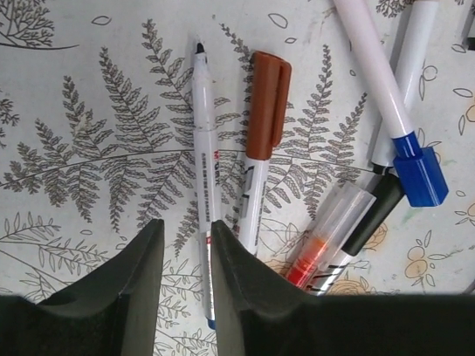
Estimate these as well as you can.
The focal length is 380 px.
Planning a pinch grasp on the blue cap at pixel (416, 160): how wide is it? (Unit: m) Tell me briefly.

About 0.016 meters, judging by the image.

How far into the scene is the blue cap at pixel (416, 160), counting from the camera? (Unit: m) Tell me briefly.

About 0.151 meters from the camera.

Guess the length of the blue cap at pixel (416, 160). (Unit: m) Tell me briefly.

Looks like 0.032 meters.

